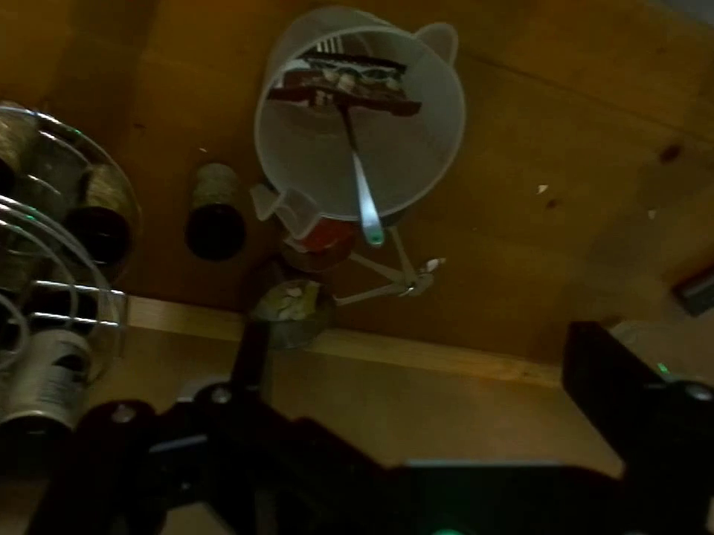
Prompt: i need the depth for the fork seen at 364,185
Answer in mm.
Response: The camera is 388 mm from the fork seen at 364,185.

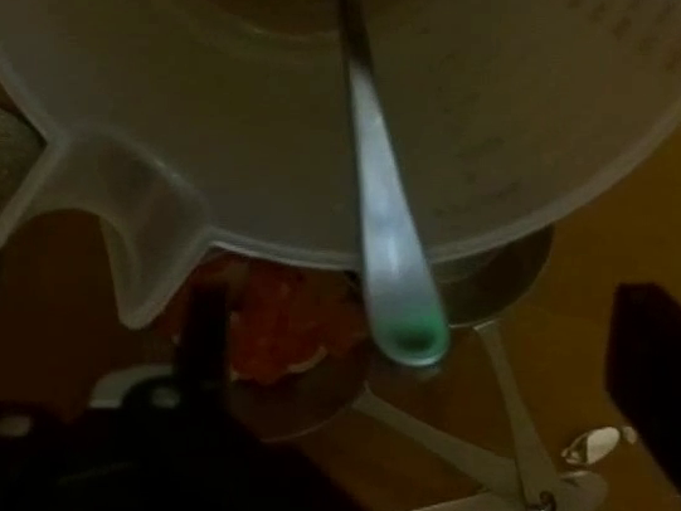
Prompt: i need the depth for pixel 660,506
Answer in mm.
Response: The camera is 376 mm from pixel 660,506.

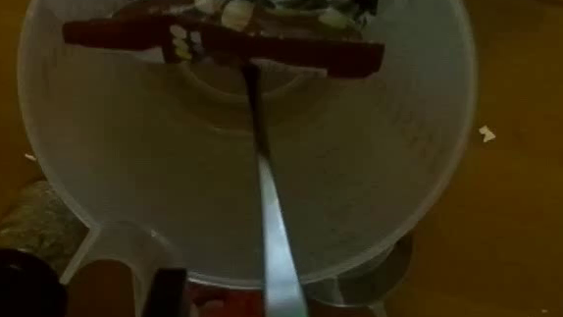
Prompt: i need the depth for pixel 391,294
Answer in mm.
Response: The camera is 351 mm from pixel 391,294.

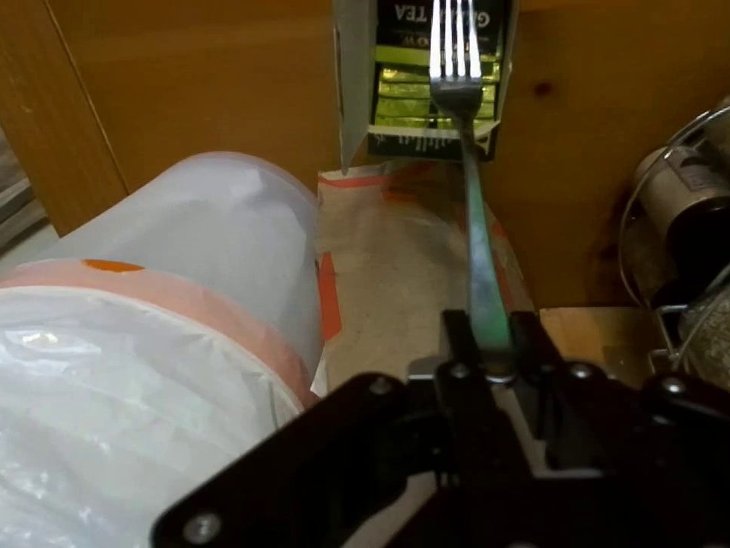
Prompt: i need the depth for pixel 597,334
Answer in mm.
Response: The camera is 429 mm from pixel 597,334.

